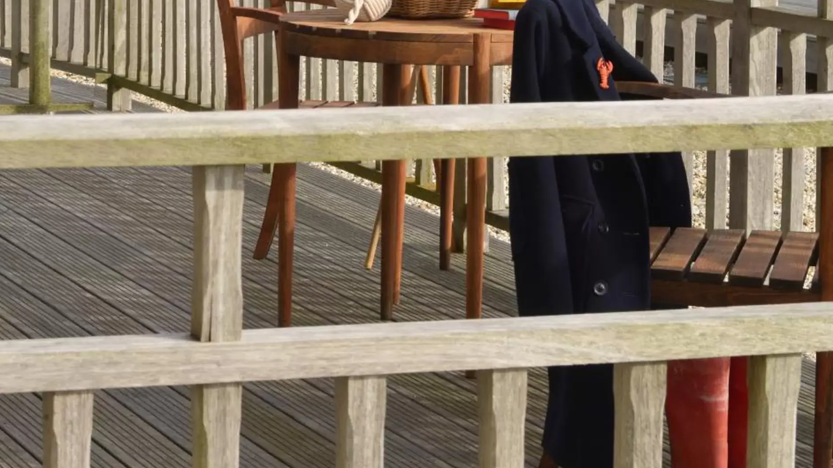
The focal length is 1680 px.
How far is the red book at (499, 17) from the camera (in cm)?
414.5
